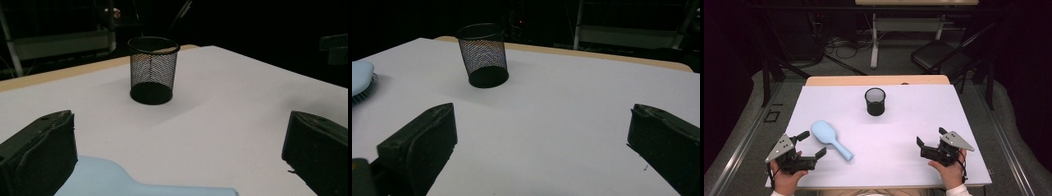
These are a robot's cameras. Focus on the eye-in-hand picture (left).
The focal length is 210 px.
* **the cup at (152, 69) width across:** 76 mm
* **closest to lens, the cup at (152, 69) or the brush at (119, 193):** the brush
